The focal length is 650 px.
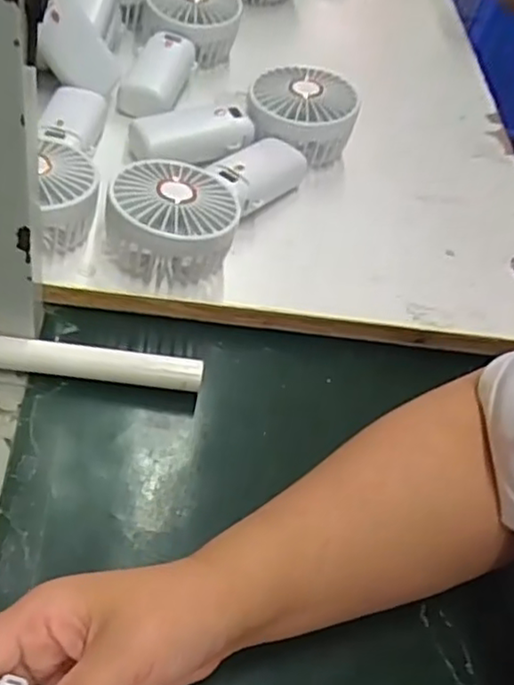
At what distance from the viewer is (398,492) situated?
321 millimetres

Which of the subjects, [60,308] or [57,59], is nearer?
[60,308]

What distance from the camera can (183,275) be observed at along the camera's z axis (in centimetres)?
46.1

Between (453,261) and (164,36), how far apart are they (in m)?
0.307

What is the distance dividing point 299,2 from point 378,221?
0.363 m

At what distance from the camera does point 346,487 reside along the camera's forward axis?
12.86 inches

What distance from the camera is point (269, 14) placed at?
0.799 m

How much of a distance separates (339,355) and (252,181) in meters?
0.140

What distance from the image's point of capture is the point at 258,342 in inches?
18.78

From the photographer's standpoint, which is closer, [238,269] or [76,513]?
[76,513]

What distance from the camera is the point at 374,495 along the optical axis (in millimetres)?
320

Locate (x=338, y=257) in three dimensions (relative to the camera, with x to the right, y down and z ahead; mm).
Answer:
(57, -58, 532)

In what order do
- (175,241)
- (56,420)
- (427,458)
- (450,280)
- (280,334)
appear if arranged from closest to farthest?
(427,458) < (56,420) < (175,241) < (280,334) < (450,280)

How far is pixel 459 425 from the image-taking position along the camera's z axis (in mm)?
361

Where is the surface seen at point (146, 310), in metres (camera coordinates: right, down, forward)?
(-0.077, -0.020, 0.458)

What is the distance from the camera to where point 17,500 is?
0.338 m

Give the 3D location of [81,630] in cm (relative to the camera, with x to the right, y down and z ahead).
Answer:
(-6.8, 11.2, 23.3)

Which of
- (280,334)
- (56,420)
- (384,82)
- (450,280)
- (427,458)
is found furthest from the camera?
(384,82)

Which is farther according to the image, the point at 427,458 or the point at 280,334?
the point at 280,334

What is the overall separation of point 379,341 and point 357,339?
0.016m

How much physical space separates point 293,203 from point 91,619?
0.397 meters

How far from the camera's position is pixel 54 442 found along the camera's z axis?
37.1cm

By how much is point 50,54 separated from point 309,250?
24.9 cm
